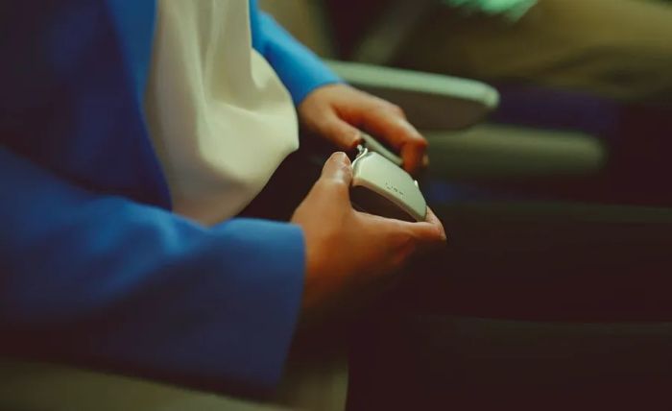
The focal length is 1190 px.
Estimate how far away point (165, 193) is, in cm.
89.9
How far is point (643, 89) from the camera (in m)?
1.652
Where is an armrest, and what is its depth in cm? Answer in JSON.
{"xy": [424, 93], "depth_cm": 126.1}
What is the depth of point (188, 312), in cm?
82.2
